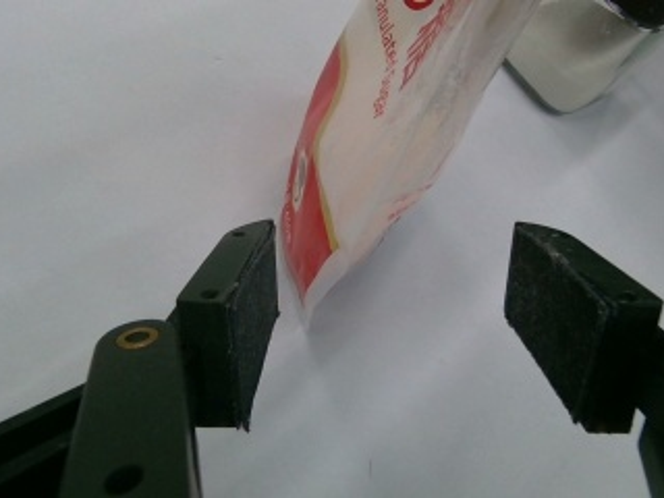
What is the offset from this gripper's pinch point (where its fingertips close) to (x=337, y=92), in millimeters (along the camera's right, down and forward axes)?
(-12, -51, 28)

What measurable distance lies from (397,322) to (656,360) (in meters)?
0.12

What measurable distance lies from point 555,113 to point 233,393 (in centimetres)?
26.9

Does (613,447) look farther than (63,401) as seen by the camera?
Yes

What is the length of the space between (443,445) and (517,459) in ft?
0.11

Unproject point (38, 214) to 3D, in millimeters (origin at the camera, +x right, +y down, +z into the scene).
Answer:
(-108, -13, 170)

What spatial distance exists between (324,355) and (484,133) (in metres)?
0.16

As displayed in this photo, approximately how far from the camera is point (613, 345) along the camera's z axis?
0.231 feet

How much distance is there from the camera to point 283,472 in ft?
0.50

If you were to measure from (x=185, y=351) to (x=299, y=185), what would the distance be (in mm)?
85

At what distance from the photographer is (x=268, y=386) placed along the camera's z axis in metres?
0.16

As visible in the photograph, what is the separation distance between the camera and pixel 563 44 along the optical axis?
0.24 metres

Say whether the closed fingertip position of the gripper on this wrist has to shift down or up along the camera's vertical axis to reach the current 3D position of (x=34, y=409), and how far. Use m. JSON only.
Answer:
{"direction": "down", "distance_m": 0.021}

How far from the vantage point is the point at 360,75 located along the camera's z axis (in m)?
0.13

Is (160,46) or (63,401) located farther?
(160,46)

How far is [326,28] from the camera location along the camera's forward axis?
10.01 inches

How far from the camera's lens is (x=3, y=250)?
0.529 ft

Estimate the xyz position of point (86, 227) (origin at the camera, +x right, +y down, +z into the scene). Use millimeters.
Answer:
(-92, -8, 172)

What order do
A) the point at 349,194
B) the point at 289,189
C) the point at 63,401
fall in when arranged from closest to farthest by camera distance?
the point at 63,401 → the point at 349,194 → the point at 289,189

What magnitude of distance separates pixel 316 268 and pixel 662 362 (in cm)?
8.8

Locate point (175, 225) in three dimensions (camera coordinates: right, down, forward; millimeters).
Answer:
(-62, -9, 181)

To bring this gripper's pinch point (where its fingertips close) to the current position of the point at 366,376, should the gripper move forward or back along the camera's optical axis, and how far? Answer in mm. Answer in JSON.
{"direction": "forward", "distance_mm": 62}

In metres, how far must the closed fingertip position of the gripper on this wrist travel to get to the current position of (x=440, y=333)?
0.09

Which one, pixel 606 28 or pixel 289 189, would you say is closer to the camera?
pixel 289 189

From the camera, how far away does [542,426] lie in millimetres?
183

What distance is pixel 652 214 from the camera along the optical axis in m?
0.25

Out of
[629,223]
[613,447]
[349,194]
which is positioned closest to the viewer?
[349,194]
